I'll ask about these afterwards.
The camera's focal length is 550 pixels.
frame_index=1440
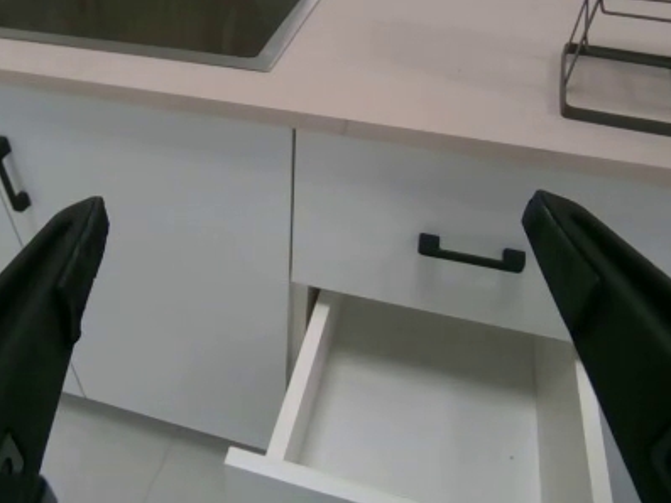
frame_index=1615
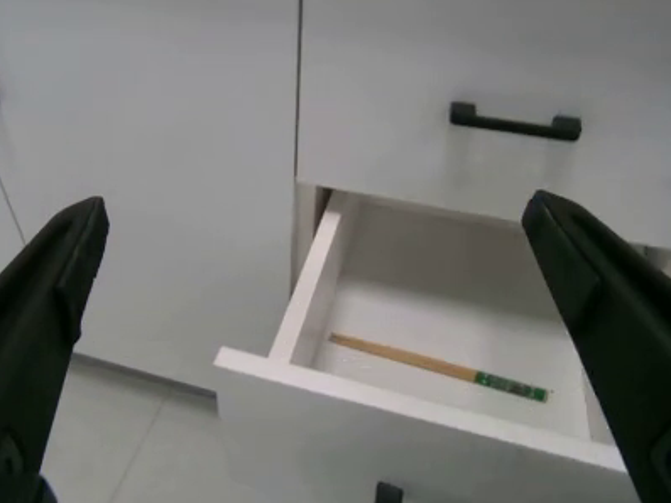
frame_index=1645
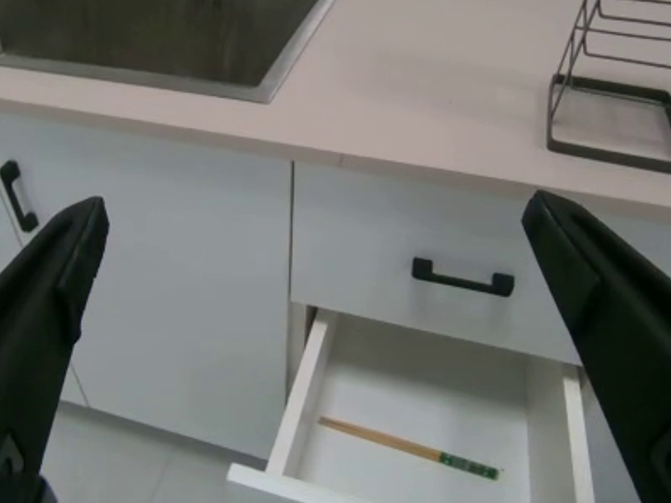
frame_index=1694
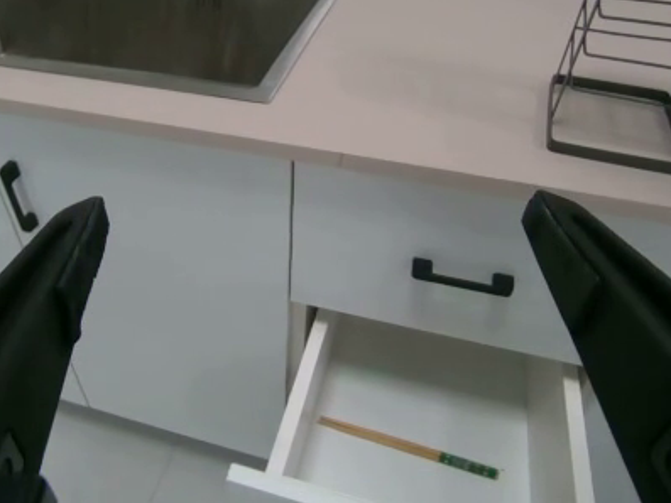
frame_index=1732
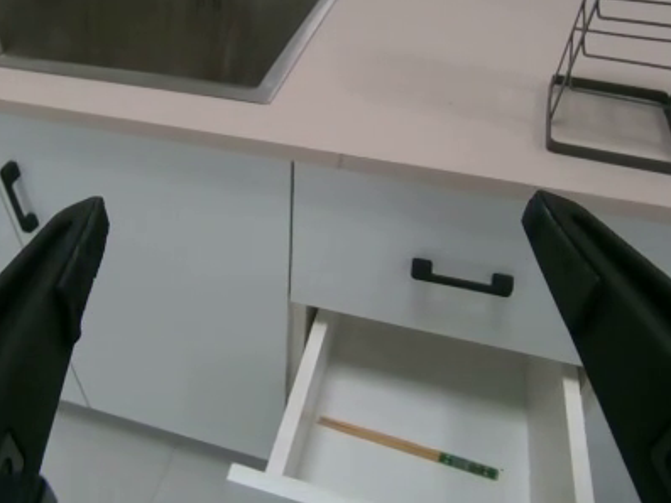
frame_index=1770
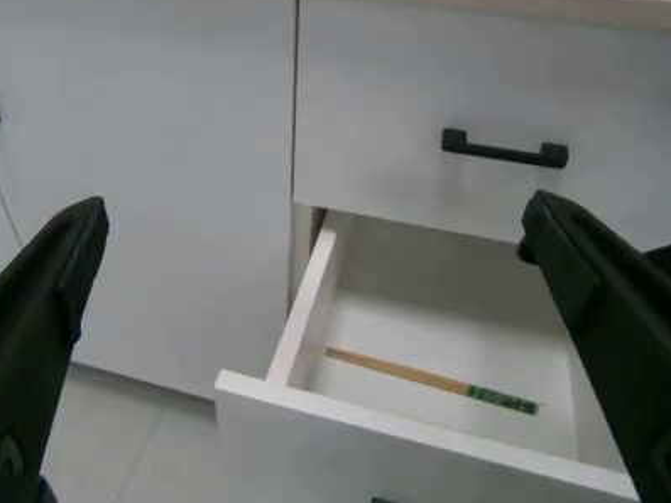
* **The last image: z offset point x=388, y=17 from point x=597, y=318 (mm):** 334
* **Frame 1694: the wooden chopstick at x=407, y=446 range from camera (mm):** 755
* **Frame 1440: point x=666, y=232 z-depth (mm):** 526
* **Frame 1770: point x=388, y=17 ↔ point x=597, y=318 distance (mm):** 388
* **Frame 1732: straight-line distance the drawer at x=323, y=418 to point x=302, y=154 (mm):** 403
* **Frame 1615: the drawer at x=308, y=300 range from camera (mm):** 509
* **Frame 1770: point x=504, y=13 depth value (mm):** 426
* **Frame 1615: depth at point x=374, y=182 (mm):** 550
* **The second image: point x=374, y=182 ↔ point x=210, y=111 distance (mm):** 174
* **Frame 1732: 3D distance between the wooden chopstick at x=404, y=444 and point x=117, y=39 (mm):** 820
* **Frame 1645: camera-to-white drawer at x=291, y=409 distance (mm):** 632
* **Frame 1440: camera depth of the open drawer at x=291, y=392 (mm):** 607
